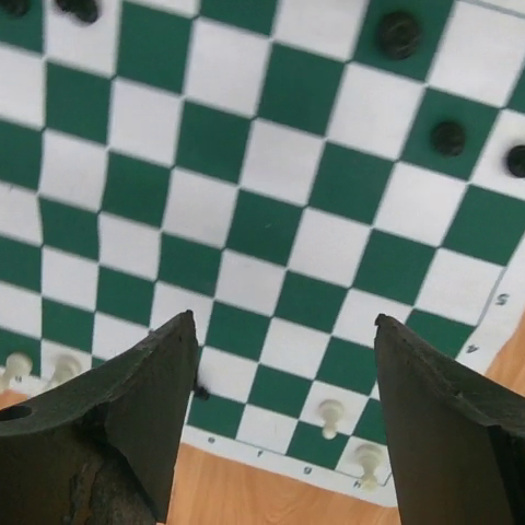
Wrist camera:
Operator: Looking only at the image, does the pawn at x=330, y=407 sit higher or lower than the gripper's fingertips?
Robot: lower
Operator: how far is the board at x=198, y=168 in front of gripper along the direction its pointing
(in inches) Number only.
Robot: 4.7
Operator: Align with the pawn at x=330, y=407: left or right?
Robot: right
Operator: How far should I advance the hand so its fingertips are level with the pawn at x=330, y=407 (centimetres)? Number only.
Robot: 4.2
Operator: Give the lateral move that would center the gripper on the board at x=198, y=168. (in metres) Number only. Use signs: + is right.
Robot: -0.047
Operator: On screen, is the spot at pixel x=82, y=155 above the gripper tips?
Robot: yes
